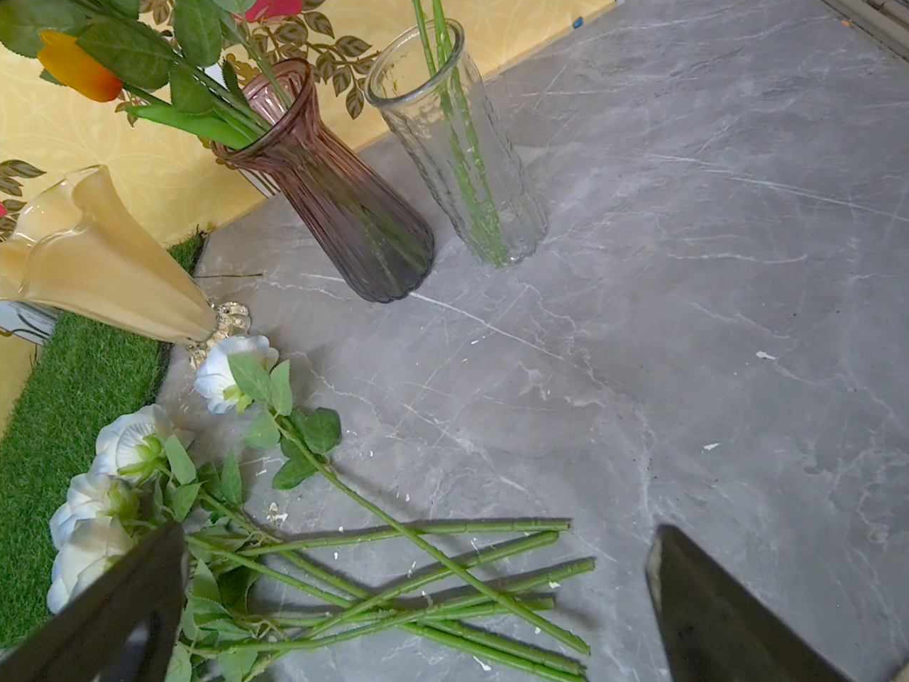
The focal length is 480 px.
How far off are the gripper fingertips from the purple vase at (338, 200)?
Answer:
0.331 m
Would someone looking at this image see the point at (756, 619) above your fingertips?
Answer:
no
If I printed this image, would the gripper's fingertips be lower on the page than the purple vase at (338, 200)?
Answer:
yes
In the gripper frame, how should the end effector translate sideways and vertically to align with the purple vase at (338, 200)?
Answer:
left: 0.061 m, down: 0.039 m
